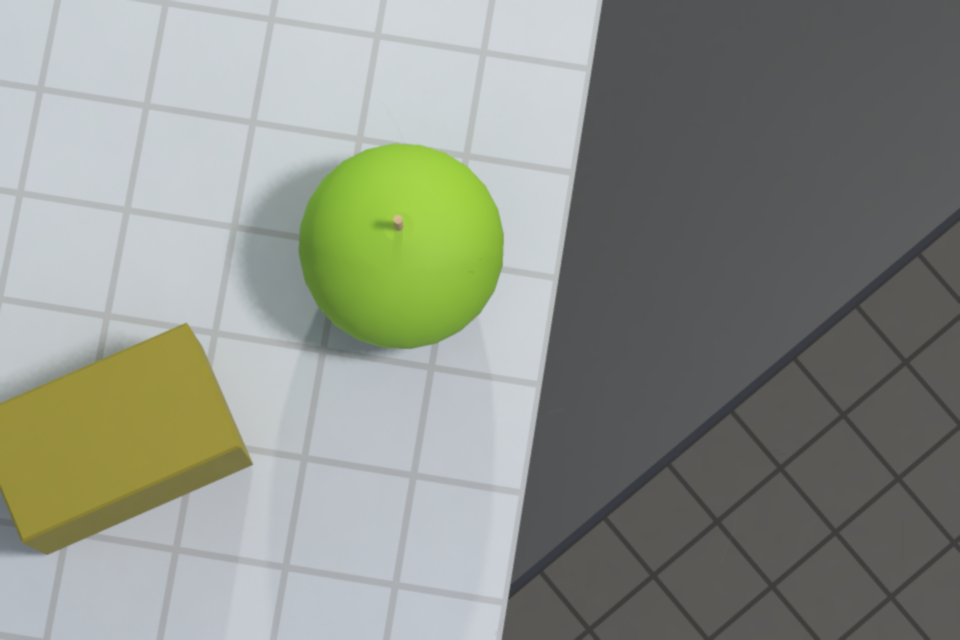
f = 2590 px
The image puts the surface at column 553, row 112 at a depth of 794mm.
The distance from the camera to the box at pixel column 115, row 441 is 731mm.
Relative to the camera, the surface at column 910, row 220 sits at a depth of 789mm.
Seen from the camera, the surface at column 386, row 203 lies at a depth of 733mm.
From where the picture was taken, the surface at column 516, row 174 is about 791mm away.
